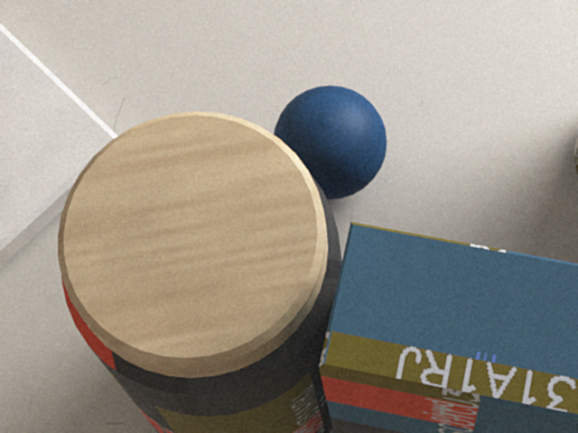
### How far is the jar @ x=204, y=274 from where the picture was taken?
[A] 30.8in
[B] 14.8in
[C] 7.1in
[B]

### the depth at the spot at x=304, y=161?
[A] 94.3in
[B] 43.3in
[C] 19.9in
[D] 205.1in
[C]

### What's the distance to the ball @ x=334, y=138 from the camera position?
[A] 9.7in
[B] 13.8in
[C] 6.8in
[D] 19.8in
[D]

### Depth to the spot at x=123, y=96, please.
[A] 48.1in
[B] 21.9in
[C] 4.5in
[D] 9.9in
[B]

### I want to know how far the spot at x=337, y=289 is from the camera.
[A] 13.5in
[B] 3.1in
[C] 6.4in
[A]

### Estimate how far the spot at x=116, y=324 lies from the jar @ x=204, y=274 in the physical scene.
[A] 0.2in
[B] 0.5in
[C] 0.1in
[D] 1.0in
[D]

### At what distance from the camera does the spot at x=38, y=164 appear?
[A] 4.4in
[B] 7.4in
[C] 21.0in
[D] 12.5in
[C]

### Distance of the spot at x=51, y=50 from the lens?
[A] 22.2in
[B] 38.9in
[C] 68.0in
[A]

